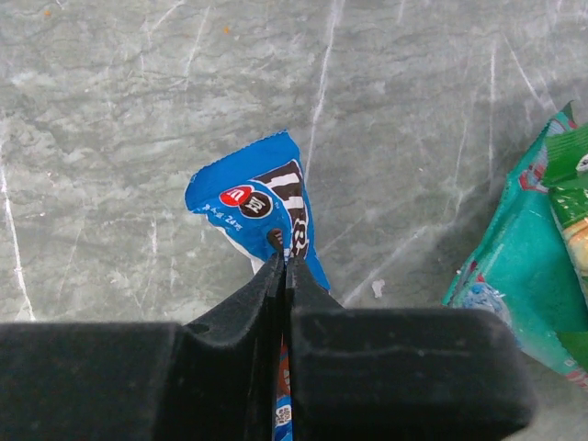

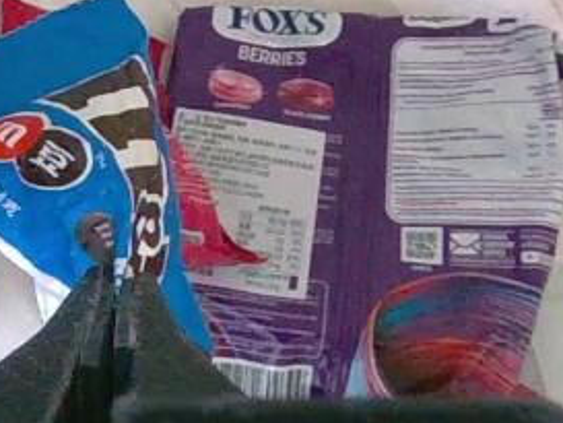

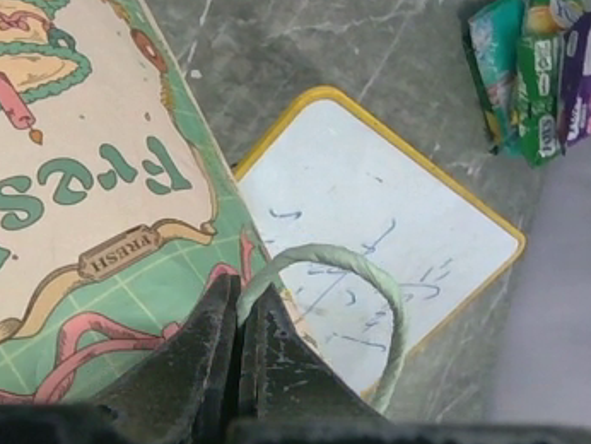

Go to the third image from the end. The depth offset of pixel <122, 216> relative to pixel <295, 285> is 81 millimeters.
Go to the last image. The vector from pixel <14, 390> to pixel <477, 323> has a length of 710 millimeters.
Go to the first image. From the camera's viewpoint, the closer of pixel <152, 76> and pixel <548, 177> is pixel <548, 177>.
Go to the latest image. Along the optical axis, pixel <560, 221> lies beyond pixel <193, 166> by 667 millimeters.
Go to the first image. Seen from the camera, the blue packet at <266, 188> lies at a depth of 148 millimeters.
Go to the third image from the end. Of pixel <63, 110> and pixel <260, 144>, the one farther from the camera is pixel <63, 110>.
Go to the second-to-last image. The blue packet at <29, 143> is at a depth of 139 millimeters.
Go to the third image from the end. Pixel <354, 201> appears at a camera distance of 210 millimeters.
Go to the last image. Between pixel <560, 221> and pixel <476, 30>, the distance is 365 millimeters.
